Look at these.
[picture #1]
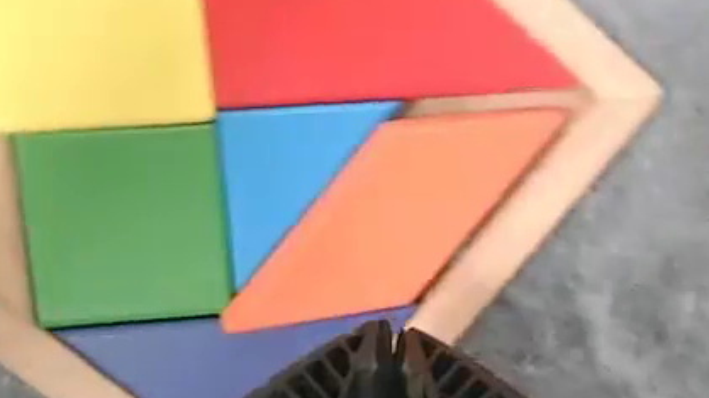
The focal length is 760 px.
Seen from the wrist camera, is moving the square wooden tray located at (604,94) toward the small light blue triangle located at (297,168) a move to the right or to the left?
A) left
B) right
A
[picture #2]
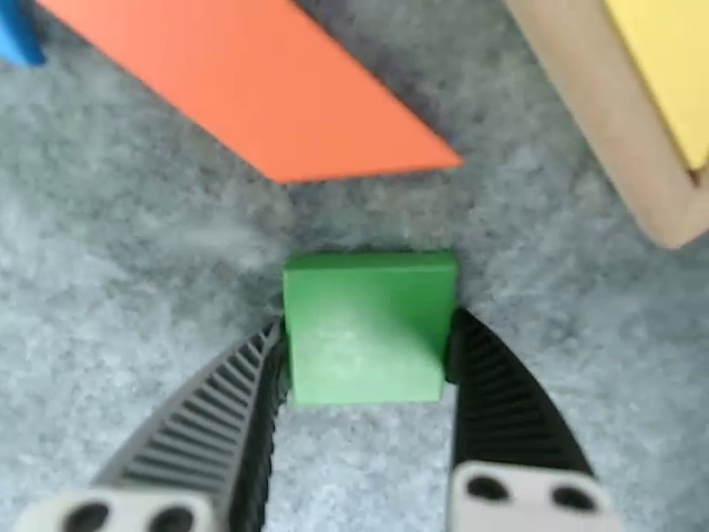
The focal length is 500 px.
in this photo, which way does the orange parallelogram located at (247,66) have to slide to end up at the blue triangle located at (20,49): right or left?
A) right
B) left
B
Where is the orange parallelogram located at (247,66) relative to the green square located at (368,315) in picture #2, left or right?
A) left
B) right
A
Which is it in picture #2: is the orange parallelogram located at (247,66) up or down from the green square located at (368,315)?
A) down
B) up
B
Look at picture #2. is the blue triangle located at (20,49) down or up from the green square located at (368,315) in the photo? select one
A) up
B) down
A
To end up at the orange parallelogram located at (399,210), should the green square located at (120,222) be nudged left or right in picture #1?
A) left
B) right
B
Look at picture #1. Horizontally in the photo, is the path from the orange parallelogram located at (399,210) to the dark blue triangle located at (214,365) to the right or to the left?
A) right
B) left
B
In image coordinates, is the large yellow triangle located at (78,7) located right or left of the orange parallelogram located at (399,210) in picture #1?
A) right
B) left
B
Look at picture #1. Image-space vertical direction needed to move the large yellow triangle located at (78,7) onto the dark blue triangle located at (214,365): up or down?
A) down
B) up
A
